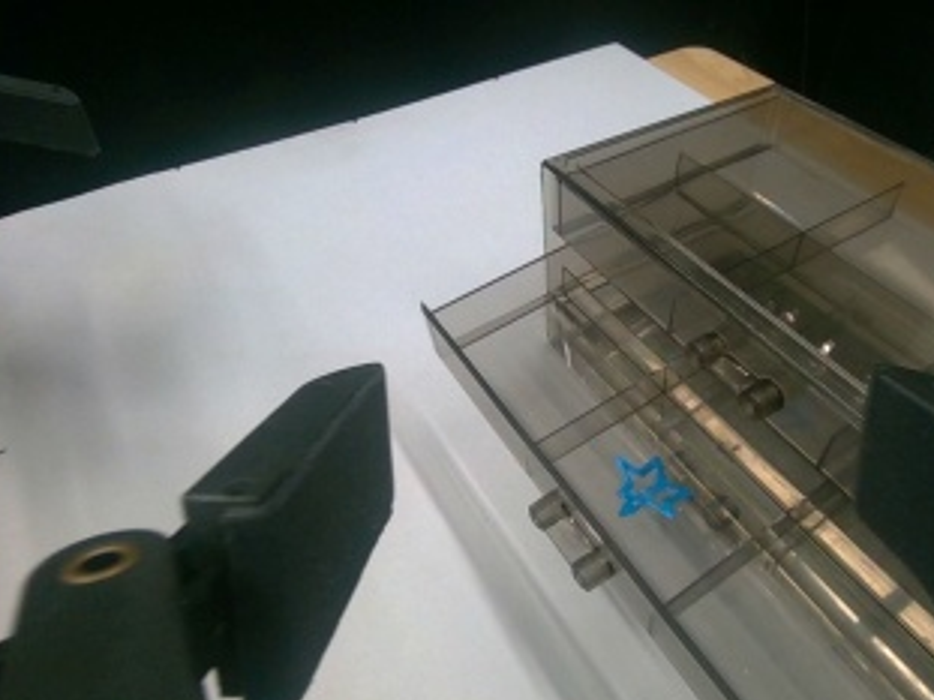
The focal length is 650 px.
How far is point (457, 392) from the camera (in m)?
0.320
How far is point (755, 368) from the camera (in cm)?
20.5
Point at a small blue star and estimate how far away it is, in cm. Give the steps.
Pixel: (665, 494)
Edges: (654, 458), (654, 509)
Size in the image = 509 - 458 = 51 px
Physical size ≈ 2.1 cm
Depth = focal length × physical size / size in the image = 650 × 2.1 / 51 = 26.8 cm
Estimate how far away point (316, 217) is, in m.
0.416
